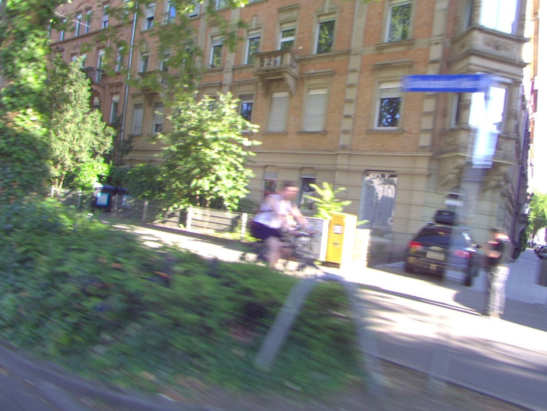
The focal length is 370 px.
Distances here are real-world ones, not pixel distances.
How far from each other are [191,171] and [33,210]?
29.5 feet

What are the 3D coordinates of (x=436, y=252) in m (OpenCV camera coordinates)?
(4.22, 1.15, 9.11)

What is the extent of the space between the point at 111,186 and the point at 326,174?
11.3 meters

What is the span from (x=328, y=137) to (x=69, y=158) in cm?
1383

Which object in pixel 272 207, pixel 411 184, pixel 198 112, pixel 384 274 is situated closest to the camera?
pixel 272 207

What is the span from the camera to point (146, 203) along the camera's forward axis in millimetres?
14482

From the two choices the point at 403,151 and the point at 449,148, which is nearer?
the point at 449,148

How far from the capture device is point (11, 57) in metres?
6.59

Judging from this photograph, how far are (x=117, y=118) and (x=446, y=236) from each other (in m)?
24.8

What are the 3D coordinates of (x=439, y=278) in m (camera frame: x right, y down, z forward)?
(4.58, 1.93, 9.73)

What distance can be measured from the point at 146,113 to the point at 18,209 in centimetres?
2157

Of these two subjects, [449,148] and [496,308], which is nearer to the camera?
[496,308]

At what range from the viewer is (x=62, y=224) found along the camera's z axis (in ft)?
18.0

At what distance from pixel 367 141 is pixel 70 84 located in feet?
35.6

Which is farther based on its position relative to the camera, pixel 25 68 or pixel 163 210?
pixel 163 210

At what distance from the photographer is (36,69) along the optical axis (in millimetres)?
6965

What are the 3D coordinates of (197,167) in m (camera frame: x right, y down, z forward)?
(-2.54, -1.24, 12.57)

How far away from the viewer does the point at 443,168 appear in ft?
45.3

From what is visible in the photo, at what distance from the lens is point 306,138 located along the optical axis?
17.6 metres

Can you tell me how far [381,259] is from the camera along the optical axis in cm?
1102

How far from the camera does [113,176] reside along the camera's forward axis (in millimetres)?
19571

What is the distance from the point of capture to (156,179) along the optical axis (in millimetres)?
15191

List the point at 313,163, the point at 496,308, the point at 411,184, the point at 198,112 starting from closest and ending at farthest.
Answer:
1. the point at 496,308
2. the point at 198,112
3. the point at 411,184
4. the point at 313,163
